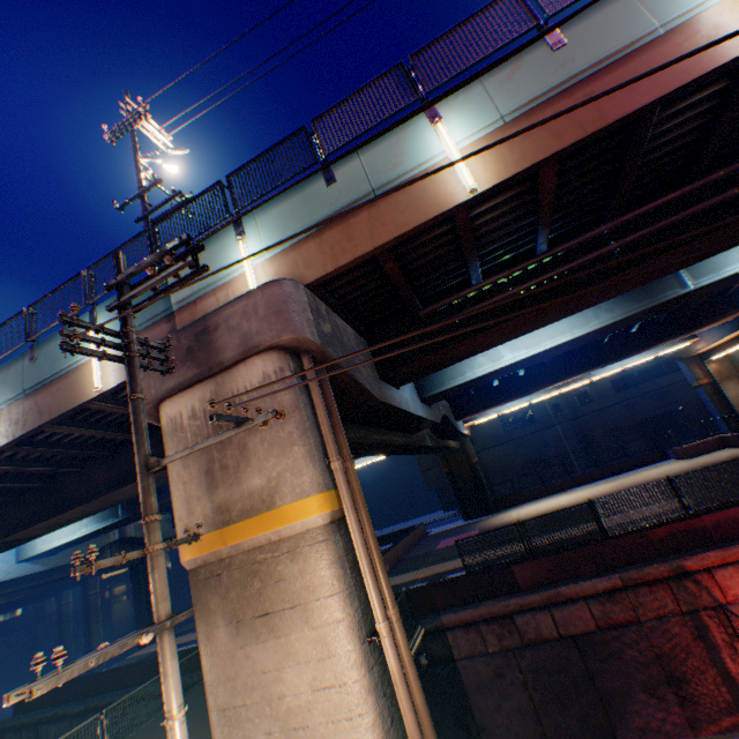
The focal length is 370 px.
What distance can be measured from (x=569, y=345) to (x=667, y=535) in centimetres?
723

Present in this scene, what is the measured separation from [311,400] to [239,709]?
5102 mm

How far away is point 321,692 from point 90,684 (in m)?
21.0

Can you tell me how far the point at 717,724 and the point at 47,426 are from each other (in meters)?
20.5

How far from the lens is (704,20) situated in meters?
6.24

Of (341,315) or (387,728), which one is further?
(341,315)

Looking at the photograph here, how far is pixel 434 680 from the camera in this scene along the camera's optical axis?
511 inches

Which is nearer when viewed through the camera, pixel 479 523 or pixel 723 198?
pixel 723 198

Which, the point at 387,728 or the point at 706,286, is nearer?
the point at 387,728

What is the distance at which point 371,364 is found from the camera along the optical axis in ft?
34.4

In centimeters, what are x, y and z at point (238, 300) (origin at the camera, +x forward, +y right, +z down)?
(746, -265, -139)

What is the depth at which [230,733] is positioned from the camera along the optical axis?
589 cm

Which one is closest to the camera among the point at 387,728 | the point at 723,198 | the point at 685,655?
the point at 387,728

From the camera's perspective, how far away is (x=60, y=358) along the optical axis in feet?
33.9

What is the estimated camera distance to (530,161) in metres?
6.80

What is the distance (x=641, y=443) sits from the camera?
1549 inches

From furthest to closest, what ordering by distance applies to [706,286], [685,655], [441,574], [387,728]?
[441,574], [706,286], [685,655], [387,728]

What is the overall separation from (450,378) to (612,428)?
34.9 metres

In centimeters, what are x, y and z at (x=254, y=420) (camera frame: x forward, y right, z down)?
(485, -151, 67)

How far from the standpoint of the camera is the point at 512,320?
387 inches

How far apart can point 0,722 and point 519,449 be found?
1772 inches

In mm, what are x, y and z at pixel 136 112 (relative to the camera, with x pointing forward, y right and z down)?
(12367, -7787, -8599)

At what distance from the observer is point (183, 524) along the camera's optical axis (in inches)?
274
